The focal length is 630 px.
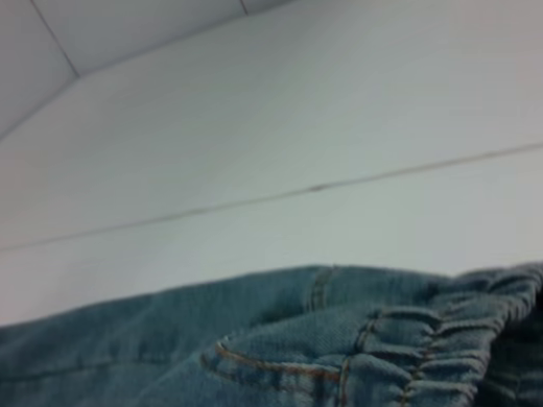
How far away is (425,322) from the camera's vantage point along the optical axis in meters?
0.22

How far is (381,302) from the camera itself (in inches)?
9.91

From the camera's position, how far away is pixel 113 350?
1.205 feet

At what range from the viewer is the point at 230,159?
0.58 meters

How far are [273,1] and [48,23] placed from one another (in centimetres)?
41.9

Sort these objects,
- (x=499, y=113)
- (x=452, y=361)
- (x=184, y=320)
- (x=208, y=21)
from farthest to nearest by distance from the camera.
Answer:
(x=208, y=21)
(x=499, y=113)
(x=184, y=320)
(x=452, y=361)

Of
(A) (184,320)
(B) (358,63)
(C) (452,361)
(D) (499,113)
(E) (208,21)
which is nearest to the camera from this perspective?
(C) (452,361)

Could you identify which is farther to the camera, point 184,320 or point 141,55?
point 141,55

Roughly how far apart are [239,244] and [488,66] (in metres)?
0.25

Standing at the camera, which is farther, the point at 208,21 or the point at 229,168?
the point at 208,21

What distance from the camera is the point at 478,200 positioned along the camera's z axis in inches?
14.45

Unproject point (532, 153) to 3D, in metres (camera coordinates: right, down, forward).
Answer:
(0.155, -0.030, 0.384)

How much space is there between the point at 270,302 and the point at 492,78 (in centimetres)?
28.8

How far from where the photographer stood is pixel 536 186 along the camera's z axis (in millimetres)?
356

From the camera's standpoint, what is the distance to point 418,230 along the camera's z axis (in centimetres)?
36.8

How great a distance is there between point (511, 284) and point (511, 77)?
305 millimetres

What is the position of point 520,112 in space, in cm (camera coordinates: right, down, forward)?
(16.6, -6.1, 43.0)

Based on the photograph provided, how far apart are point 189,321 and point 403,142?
0.705ft

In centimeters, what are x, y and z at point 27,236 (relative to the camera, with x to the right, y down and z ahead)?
(-24.4, 3.3, 63.2)

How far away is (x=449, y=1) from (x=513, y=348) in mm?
543

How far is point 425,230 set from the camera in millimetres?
365

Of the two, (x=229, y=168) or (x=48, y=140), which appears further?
(x=48, y=140)

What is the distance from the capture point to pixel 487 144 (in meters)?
0.41
